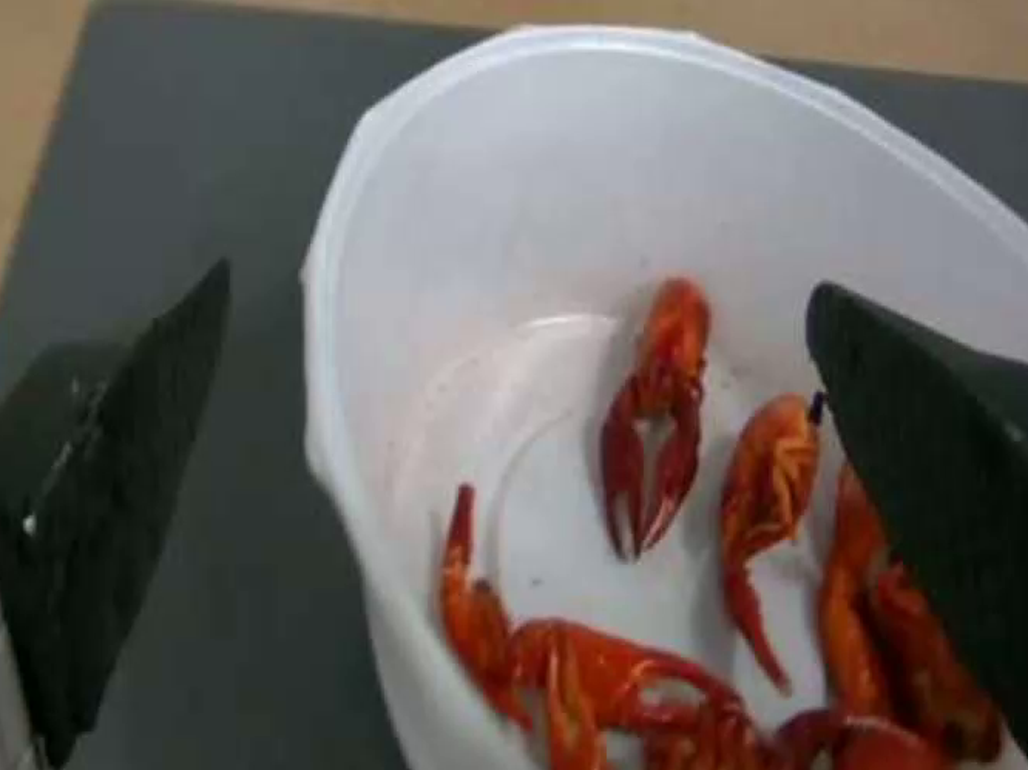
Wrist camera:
Quick check: the shells at pixel [659, 414] wider than 8 cm?
a: Yes
b: No
b: No
